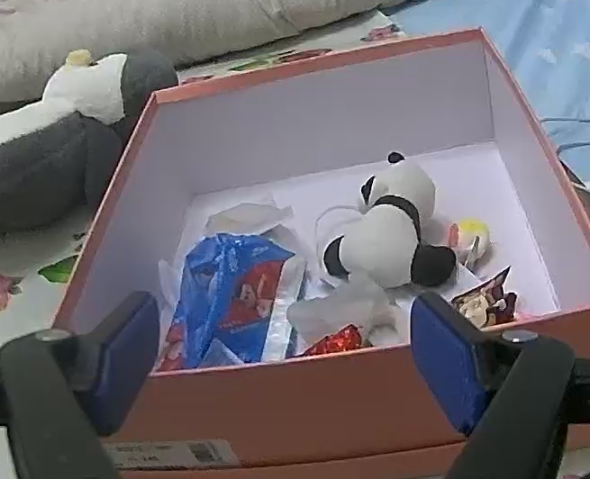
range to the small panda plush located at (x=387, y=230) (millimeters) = 476
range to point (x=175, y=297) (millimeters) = 542
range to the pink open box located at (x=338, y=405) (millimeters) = 331
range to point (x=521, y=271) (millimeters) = 481
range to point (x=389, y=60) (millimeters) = 568
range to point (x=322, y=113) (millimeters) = 603
